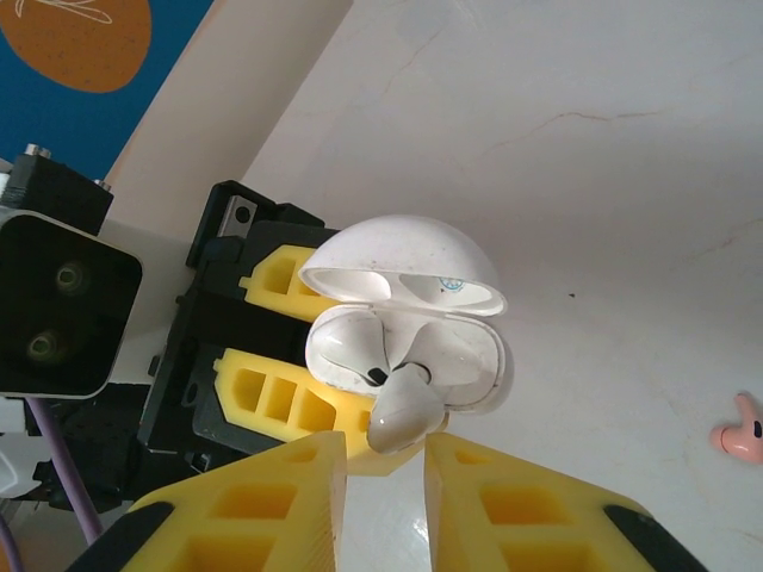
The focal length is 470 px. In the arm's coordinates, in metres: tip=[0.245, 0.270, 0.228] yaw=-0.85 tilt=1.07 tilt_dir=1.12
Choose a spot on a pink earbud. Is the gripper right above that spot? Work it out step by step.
Pink earbud: pixel (740, 441)
Spot straight below the gripper: (385, 453)
Error right in the image ≈ 0.062 m
Error up in the image ≈ 0.023 m
Image right, in the arm's axes = (cos(yaw), sin(yaw)) = (cos(-0.85), sin(-0.85)) = (0.660, -0.751)
Image up, in the arm's axes = (-sin(yaw), cos(yaw)) = (0.751, 0.660)
Move = error right · image right + error up · image up = 0.062 · (0.660, -0.751) + 0.023 · (0.751, 0.660) = (0.058, -0.031) m
Target = tip + move = (0.245, 0.270) + (0.058, -0.031) = (0.303, 0.239) m
Length of the move = √(0.058² + (-0.031)²) = 0.066 m
Lined up (within 0.02 m)? 0.066 ≥ 0.02, so no
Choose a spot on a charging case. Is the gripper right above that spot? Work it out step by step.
Charging case: pixel (414, 271)
Spot straight below the gripper: (385, 453)
Error right in the image ≈ 0.015 m
Error up in the image ≈ 0.032 m
Image right, in the arm's axes = (cos(yaw), sin(yaw)) = (cos(-0.85), sin(-0.85)) = (0.660, -0.751)
Image up, in the arm's axes = (-sin(yaw), cos(yaw)) = (0.751, 0.660)
Move = error right · image right + error up · image up = 0.015 · (0.660, -0.751) + 0.032 · (0.751, 0.660) = (0.034, 0.010) m
Target = tip + move = (0.245, 0.270) + (0.034, 0.010) = (0.279, 0.280) m
Length of the move = √(0.034² + 0.010²) = 0.035 m
Lined up (within 0.02 m)? 0.035 ≥ 0.02, so no
